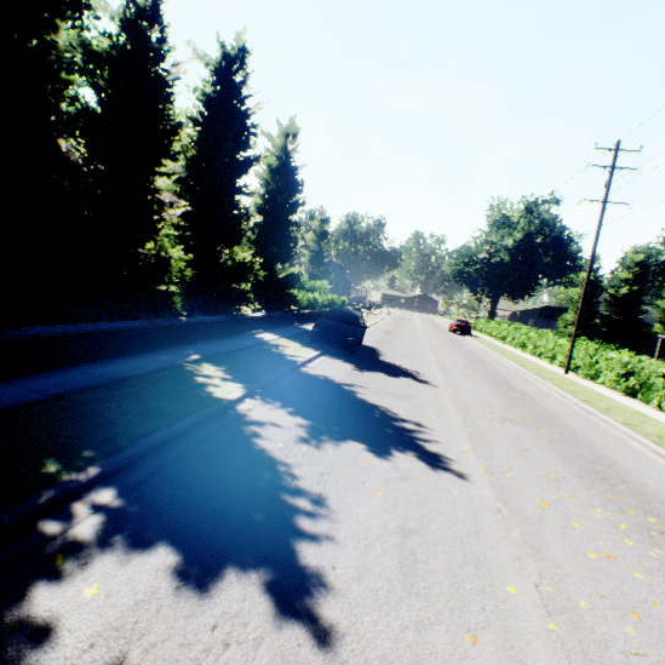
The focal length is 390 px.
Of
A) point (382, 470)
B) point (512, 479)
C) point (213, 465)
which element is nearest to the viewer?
point (213, 465)

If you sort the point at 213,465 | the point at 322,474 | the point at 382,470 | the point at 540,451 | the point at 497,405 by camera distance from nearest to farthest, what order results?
the point at 213,465, the point at 322,474, the point at 382,470, the point at 540,451, the point at 497,405

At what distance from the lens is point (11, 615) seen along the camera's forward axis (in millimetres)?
2449

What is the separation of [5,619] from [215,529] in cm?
158

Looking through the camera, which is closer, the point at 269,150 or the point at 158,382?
the point at 158,382

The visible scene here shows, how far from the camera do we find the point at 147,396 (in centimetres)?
645

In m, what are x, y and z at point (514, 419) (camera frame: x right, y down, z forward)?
(4.45, 2.14, 9.89)

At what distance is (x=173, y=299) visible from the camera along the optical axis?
36.8 feet

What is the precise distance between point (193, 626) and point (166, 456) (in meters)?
2.54

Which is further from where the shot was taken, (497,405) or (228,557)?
(497,405)

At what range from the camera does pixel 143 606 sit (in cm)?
272

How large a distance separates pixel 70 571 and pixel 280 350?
10.2 metres

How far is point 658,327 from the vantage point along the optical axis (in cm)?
5069

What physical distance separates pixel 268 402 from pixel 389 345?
13866 millimetres

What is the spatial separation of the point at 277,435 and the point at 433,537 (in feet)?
9.13

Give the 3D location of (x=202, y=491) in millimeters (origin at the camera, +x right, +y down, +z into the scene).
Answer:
(-1434, 1742, 4246)

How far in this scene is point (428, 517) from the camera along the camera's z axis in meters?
4.59

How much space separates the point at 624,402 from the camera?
15053 millimetres

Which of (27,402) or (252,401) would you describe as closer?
(27,402)

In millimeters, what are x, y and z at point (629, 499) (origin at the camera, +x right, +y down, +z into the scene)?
(4521, 2549, 6266)

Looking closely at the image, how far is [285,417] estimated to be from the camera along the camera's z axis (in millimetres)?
7048

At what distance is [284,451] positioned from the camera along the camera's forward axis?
563 cm

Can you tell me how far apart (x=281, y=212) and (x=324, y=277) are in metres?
47.4
